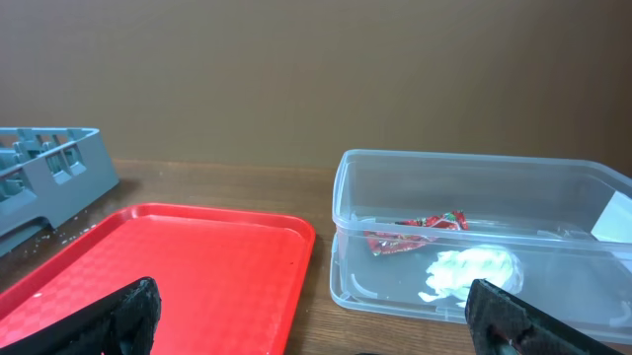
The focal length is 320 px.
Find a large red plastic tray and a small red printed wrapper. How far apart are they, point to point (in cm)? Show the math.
Large red plastic tray: pixel (224, 257), depth ≈ 39.5 cm
Small red printed wrapper: pixel (457, 222), depth ≈ 42.1 cm
Gap across the image ≈ 30.2 cm
Depth gap = 42.1 - 39.5 = 2.6 cm
Straight-line distance = √(gap across the image² + depth gap²) = √(30.2² + 2.6²) = 30.3 cm
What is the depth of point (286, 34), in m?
0.537
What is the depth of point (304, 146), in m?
0.620
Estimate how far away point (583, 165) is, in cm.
39.3
